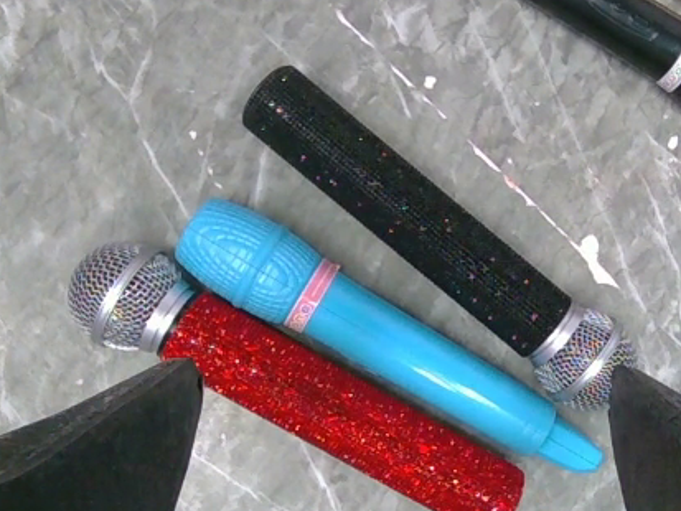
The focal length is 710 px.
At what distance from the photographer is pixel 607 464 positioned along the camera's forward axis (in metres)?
0.368

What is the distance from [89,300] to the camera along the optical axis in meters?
0.333

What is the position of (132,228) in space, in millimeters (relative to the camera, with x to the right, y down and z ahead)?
(-104, -13, 380)

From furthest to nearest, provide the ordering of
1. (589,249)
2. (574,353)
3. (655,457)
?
(589,249) > (574,353) > (655,457)

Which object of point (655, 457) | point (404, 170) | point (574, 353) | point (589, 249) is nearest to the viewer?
point (655, 457)

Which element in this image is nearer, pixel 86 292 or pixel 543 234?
pixel 86 292

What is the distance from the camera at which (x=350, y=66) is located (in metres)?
0.391

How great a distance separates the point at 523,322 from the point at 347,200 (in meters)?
0.105

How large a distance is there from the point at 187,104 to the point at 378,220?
120 mm

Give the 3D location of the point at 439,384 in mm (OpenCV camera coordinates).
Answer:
(49, 63, 342)

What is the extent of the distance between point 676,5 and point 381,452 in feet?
0.990

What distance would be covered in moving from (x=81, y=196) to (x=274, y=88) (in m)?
0.115

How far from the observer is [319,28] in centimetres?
39.3

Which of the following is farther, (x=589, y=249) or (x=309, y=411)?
(x=589, y=249)

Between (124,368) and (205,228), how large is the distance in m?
0.089

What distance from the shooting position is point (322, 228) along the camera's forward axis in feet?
1.250

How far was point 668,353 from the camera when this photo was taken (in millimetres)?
375

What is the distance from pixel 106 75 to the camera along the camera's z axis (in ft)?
1.275

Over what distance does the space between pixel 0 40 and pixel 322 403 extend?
247 millimetres

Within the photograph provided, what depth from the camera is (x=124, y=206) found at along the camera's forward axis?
1.251 ft

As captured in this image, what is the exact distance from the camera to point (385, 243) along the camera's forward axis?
0.380m

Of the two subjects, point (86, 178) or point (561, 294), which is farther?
point (86, 178)

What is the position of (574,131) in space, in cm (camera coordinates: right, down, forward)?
(13.1, -7.0, 38.9)
